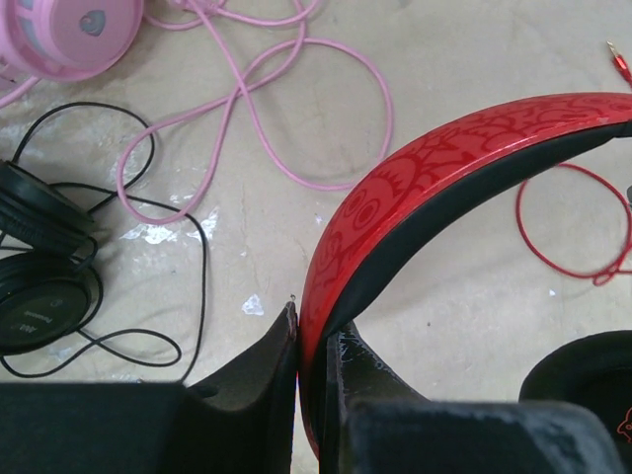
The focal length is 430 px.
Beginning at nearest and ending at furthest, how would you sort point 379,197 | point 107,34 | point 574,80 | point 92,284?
point 379,197 → point 107,34 → point 92,284 → point 574,80

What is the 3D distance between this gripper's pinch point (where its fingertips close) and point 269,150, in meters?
0.20

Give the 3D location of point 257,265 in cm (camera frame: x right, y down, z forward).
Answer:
(-4.6, 2.2, 33.7)

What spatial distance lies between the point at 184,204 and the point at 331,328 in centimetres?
25.0

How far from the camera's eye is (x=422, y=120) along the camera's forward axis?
340 mm

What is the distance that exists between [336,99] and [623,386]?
0.871 ft

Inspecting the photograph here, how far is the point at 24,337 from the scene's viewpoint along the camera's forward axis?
29.1cm

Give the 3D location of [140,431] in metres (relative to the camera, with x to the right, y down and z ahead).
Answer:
(-0.013, 0.015, 0.032)

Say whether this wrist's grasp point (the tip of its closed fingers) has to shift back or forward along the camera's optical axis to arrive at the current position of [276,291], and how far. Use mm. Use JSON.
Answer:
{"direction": "forward", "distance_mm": 191}

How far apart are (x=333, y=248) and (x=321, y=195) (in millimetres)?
226

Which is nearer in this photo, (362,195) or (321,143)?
(362,195)

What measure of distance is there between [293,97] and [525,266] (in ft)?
0.78

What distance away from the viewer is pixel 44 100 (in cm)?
32.0

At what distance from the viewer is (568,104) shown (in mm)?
101

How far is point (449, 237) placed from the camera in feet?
1.14

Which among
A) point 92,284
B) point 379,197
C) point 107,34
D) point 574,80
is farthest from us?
point 574,80

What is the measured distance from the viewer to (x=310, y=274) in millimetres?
123

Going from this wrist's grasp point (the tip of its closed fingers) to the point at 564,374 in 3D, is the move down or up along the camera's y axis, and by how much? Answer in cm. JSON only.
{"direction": "down", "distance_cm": 3.4}

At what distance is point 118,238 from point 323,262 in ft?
0.85

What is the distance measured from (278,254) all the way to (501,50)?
0.814 ft

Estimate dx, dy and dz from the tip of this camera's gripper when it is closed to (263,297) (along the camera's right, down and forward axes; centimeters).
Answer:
(-4.3, 2.2, 19.0)

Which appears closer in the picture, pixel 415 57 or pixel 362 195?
pixel 362 195

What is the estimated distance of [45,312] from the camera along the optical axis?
0.952 ft

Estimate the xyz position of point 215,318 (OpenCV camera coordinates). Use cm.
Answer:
(-7.8, 6.4, 33.7)

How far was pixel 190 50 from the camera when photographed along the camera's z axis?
0.33m

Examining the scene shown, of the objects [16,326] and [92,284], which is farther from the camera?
[92,284]

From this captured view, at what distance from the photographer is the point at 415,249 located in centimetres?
10.7
